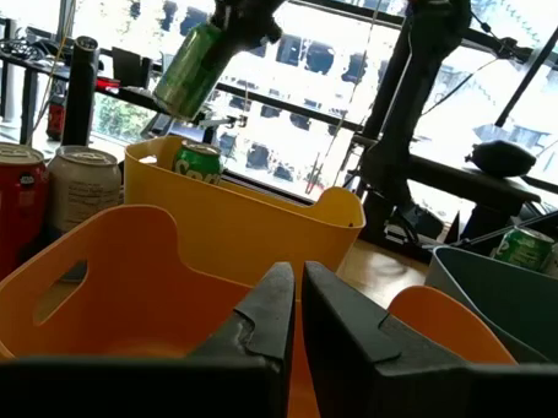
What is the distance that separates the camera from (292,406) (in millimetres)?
317

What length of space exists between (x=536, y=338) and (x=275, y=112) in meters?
3.09

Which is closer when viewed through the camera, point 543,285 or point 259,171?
point 543,285

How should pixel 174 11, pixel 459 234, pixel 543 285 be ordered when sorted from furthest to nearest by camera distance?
pixel 174 11 → pixel 459 234 → pixel 543 285

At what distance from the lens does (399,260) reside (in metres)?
0.76

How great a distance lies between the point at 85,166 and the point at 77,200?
1.24 inches

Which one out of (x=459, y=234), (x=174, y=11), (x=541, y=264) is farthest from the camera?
(x=174, y=11)

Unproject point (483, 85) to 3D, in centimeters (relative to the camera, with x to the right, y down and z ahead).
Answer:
(152.0, -92.4, 307.2)

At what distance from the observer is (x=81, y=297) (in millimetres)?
255

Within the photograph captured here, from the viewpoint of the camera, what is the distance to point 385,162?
0.72 m

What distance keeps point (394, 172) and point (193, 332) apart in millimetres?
508

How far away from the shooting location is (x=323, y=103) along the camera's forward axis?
11.005ft

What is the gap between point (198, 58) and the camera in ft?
1.62

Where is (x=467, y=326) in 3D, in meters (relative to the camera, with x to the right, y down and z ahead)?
(0.137, 0.086, 0.299)

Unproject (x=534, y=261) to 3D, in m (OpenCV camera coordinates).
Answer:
(0.393, 0.082, 0.640)

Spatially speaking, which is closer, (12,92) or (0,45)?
(0,45)

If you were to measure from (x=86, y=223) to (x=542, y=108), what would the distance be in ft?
12.59

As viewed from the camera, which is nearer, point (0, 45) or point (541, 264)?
point (541, 264)

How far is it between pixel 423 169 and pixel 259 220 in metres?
0.72

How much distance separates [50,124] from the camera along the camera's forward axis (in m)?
3.07

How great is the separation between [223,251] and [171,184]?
0.09 metres

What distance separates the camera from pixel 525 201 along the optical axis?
3.198 feet

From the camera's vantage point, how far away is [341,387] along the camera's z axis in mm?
70
